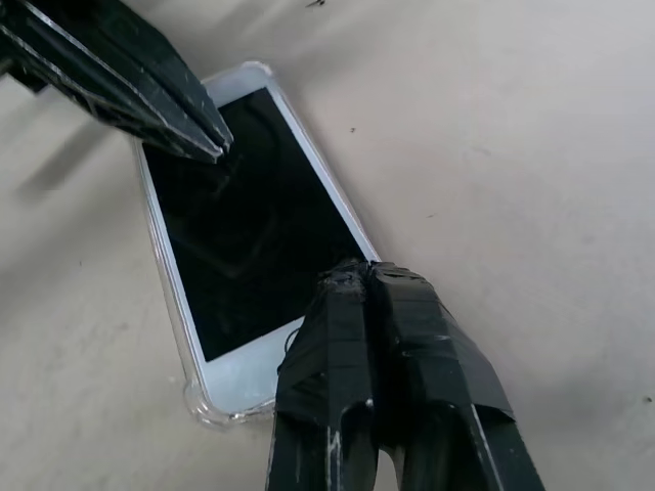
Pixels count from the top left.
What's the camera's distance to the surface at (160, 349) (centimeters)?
roughly 11.7 cm
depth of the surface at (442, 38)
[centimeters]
roughly 14.6 cm
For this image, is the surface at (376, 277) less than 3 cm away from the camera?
no
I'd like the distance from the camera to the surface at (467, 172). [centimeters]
roughly 12.3 cm
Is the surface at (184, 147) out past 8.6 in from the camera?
no
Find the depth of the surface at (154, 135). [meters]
roughly 0.120 m
